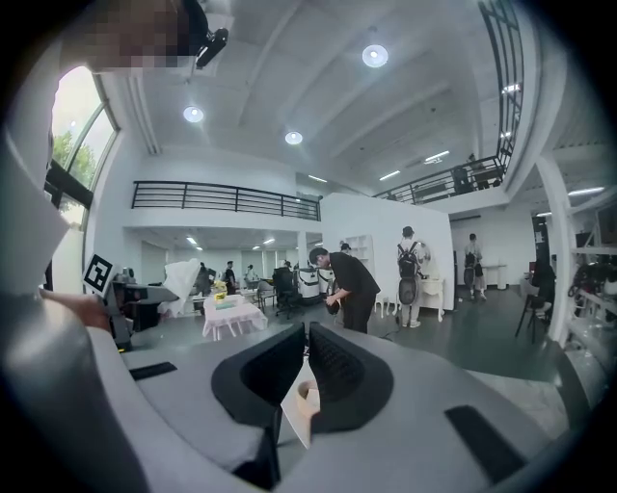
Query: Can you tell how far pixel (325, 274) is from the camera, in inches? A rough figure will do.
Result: approximately 180 inches
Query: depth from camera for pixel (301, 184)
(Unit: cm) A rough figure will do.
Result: approximately 669 centimetres
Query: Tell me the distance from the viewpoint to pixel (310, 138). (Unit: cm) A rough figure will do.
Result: approximately 485 centimetres
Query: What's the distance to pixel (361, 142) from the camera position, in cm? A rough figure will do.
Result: approximately 507 centimetres
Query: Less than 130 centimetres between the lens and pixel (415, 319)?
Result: no
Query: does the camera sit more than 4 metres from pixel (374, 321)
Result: no
